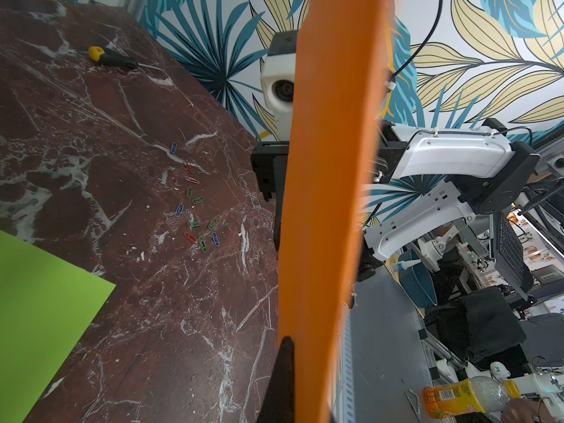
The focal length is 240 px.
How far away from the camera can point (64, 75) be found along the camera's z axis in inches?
15.61

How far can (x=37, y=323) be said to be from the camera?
23.7 centimetres

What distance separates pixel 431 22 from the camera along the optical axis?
0.54 m

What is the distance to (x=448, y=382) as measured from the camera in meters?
0.73

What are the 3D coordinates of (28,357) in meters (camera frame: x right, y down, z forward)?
(-0.225, 0.122, 0.223)

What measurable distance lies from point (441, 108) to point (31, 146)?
83.9cm

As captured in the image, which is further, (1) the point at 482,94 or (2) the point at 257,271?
(1) the point at 482,94

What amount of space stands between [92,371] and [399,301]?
0.87m

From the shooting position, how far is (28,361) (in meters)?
0.22

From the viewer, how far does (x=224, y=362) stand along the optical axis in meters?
0.33

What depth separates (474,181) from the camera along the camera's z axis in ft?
1.26

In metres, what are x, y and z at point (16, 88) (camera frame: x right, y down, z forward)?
(-0.356, -0.155, 0.336)

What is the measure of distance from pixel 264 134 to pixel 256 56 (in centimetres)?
20.3

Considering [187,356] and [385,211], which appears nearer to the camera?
[187,356]

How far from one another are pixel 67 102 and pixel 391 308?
906 mm

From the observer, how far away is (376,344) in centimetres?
60.1

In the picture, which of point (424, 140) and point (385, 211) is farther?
point (385, 211)

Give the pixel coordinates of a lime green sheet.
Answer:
(11, 292)
